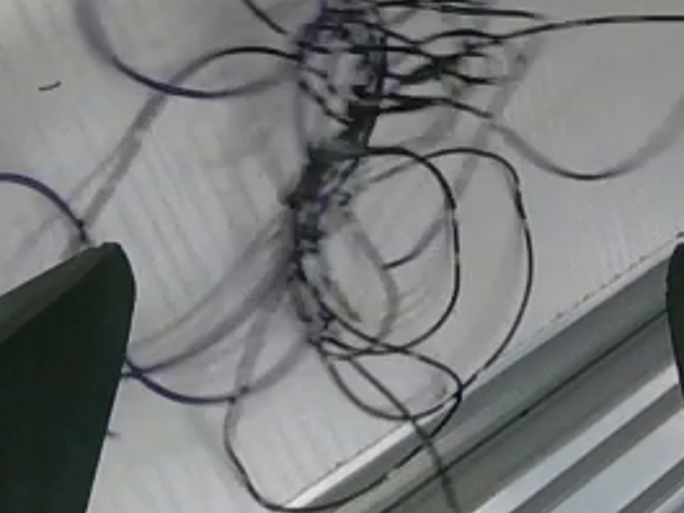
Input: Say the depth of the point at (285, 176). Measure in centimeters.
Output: Roughly 25.5 centimeters from the viewpoint.
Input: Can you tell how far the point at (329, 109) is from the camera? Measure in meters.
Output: It's 0.256 meters away.
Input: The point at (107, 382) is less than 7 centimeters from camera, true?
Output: No.
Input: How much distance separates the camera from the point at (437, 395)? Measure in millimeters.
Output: That's 298 millimeters.
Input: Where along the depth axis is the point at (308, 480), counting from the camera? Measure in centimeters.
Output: Looks like 28.3 centimeters.
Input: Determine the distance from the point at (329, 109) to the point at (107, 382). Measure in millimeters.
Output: I'd say 128 millimeters.
